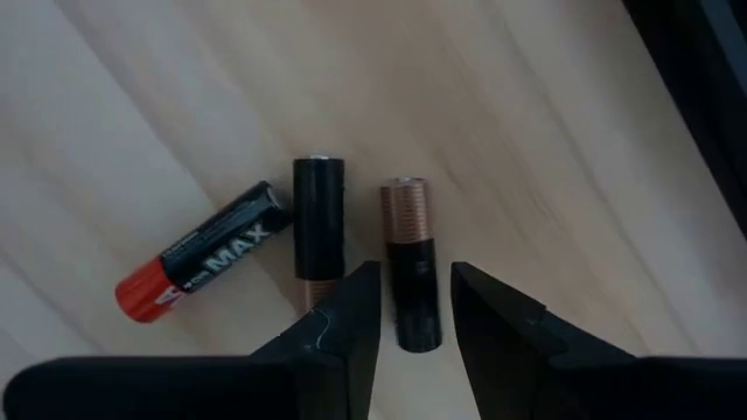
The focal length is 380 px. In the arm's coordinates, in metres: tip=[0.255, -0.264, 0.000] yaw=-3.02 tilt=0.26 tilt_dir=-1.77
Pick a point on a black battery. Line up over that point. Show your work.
Black battery: pixel (318, 222)
Spot straight below the gripper: (412, 277)
Offset right in the image ≈ -0.027 m
Offset up in the image ≈ 0.016 m
Image right, in the arm's axes = (cos(yaw), sin(yaw)) = (cos(-3.02), sin(-3.02)) = (-0.993, -0.121)
Image up, in the arm's axes = (-sin(yaw), cos(yaw)) = (0.121, -0.993)
Move = offset right × image right + offset up × image up = -0.027 × (-0.993, -0.121) + 0.016 × (0.121, -0.993) = (0.029, -0.013) m
New position = tip + move = (0.255, -0.264) + (0.029, -0.013) = (0.284, -0.277) m
Distance to move = √(0.029² + (-0.013)²) = 0.032 m
Lined up before moving (within 0.02 m)? 0.032 ≥ 0.02, so no
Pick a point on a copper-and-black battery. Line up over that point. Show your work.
Copper-and-black battery: pixel (407, 263)
Spot straight below the gripper: (412, 277)
Offset right in the image ≈ -0.002 m
Offset up in the image ≈ 0.004 m
Image right, in the arm's axes = (cos(yaw), sin(yaw)) = (cos(-3.02), sin(-3.02)) = (-0.993, -0.121)
Image up, in the arm's axes = (-sin(yaw), cos(yaw)) = (0.121, -0.993)
Move = offset right × image right + offset up × image up = -0.002 × (-0.993, -0.121) + 0.004 × (0.121, -0.993) = (0.002, -0.004) m
New position = tip + move = (0.255, -0.264) + (0.002, -0.004) = (0.257, -0.268) m
Distance to move = √(0.002² + (-0.004)²) = 0.004 m
Lined up before moving (within 0.02 m)? 0.004 < 0.02, so yes
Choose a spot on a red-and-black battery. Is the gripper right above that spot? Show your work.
Red-and-black battery: pixel (206, 267)
Spot straight below the gripper: (412, 277)
Offset right in the image ≈ -0.057 m
Offset up in the image ≈ 0.005 m
Image right, in the arm's axes = (cos(yaw), sin(yaw)) = (cos(-3.02), sin(-3.02)) = (-0.993, -0.121)
Image up, in the arm's axes = (-sin(yaw), cos(yaw)) = (0.121, -0.993)
Move = offset right × image right + offset up × image up = -0.057 × (-0.993, -0.121) + 0.005 × (0.121, -0.993) = (0.057, 0.002) m
New position = tip + move = (0.255, -0.264) + (0.057, 0.002) = (0.312, -0.262) m
Distance to move = √(0.057² + 0.002²) = 0.057 m
Lined up (within 0.02 m)? 0.057 ≥ 0.02, so no
